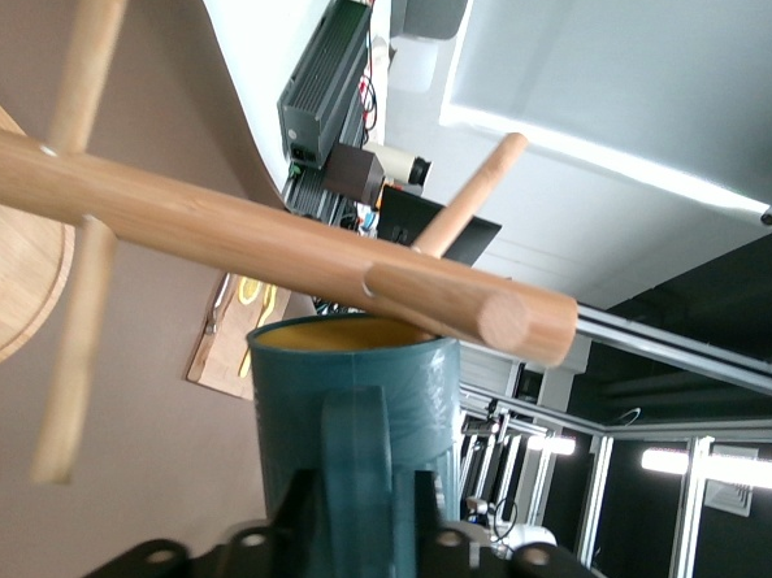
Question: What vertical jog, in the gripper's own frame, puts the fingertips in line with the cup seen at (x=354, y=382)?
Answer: up 42mm

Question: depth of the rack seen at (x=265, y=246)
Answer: about 155mm

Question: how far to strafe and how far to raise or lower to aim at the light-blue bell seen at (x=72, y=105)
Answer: light-blue bell not found

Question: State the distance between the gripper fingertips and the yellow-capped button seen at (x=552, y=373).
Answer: not in view

